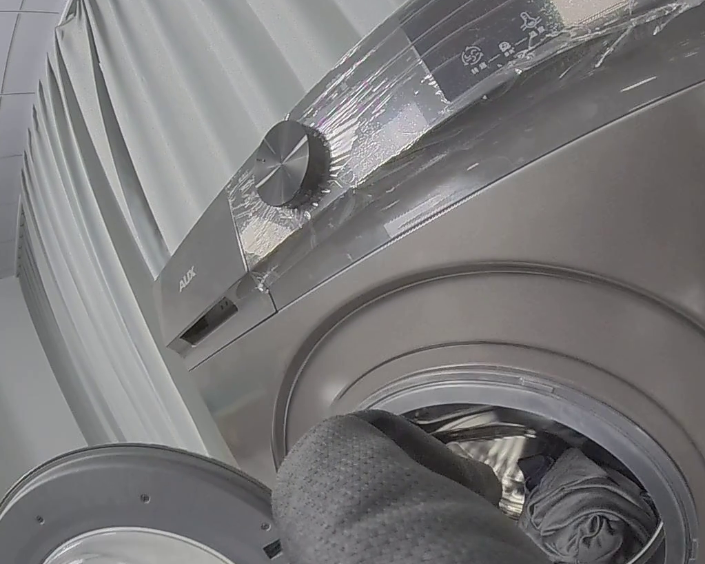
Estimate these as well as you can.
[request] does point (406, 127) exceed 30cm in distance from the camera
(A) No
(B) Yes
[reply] (A)
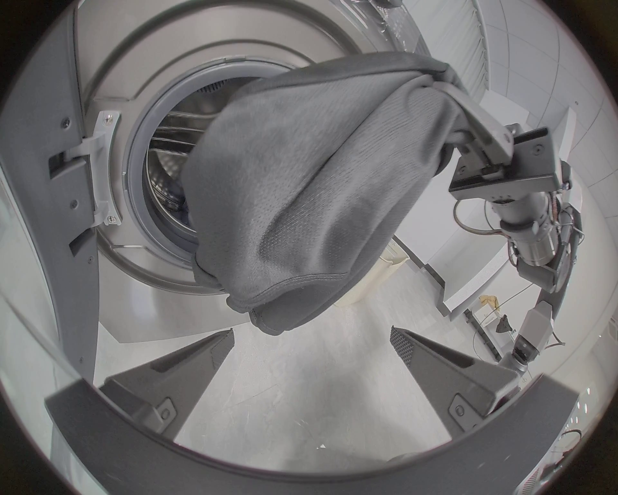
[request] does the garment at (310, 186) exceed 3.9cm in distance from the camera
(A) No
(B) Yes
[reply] (B)
